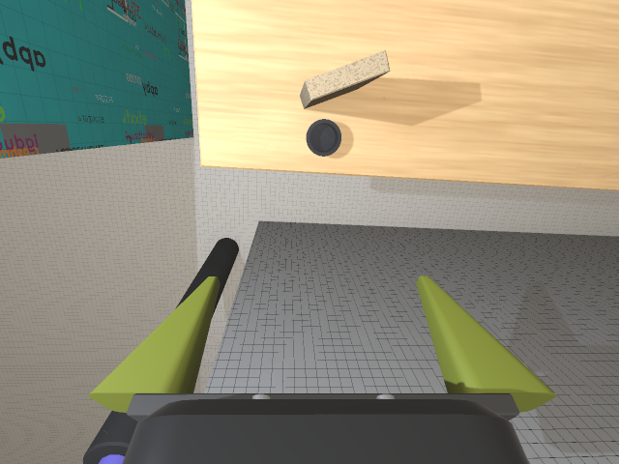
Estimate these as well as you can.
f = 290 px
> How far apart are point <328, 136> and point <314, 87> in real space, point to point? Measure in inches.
~4in
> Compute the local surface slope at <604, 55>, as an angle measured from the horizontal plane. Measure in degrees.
~0°
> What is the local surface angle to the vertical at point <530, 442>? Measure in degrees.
~0°
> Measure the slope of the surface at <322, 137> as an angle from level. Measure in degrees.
~0°
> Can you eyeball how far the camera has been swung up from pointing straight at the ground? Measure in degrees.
~20°
